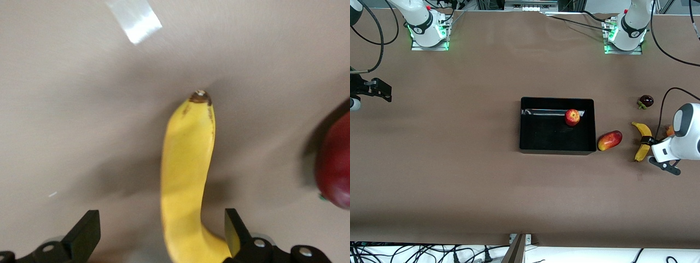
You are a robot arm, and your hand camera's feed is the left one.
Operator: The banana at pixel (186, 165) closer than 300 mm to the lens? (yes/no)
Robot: Yes
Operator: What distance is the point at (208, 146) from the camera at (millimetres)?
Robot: 145
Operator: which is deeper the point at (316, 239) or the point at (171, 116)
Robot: point at (316, 239)
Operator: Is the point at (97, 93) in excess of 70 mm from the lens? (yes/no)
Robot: Yes
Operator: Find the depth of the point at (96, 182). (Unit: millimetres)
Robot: 182
